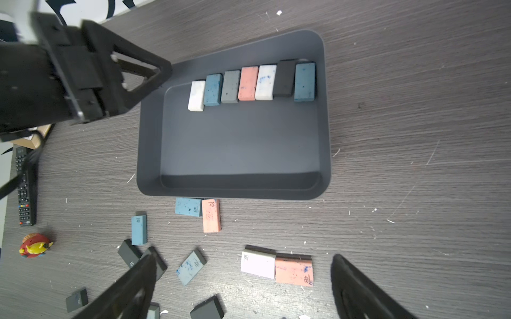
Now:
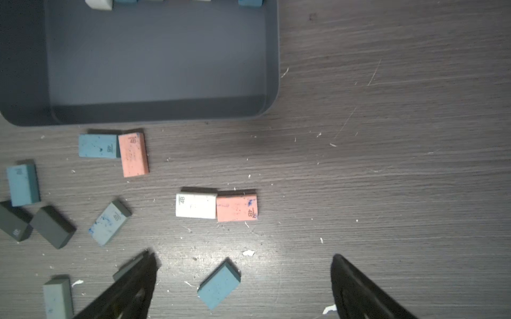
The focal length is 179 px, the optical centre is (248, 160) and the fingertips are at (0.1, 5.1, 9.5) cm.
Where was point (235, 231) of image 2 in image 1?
[292, 293]
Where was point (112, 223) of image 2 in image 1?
[193, 268]
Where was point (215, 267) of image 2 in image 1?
out of view
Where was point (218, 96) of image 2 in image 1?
[276, 172]
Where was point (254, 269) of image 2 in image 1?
out of view
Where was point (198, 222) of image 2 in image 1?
[258, 278]
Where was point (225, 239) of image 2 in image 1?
[282, 299]
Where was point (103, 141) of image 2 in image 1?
[192, 203]
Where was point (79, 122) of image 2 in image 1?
[177, 188]
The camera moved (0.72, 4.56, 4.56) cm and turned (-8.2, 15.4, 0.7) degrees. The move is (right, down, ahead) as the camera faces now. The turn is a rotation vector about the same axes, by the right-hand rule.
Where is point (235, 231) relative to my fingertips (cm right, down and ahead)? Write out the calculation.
In image 1: (292, 293)
Lens distortion: small, but non-square pixels can throw off triangulation
Depth by eye ≈ 20.3 cm
Right of the camera ≈ -1.4 cm
Down from the camera ≈ 7.6 cm
From the fingertips = (right, down, depth) - fingertips = (-1.4, 7.6, 20.3) - (0.1, 5.1, 9.5) = (-1.5, 2.5, 10.8) cm
Would the fingertips close on that exact spot? no
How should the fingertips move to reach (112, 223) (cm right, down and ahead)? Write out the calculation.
In image 1: (193, 268)
Lens distortion: small
Corrected for the turn = (193, 268) rotated by (8.2, -15.4, -0.7) degrees = (142, 247)
Parallax in x = 142 - 112 = 30 px
Pixels from centre = 142 - 248 = -106 px
Depth = (focal length · move right - pixels from centre · move ahead) / parallax = (179 · 0.72 - (-106) · 4.56) / 30 = (128.88 - (-483.36)) / 30 = 612.24 / 30 = 20.4 cm
Right of the camera ≈ -15.5 cm
Down from the camera ≈ 6.7 cm
From the fingertips = (right, down, depth) - fingertips = (-15.5, 6.7, 20.4) - (0.1, 5.1, 9.5) = (-15.6, 1.6, 10.9) cm
Would the fingertips close on that exact spot? no
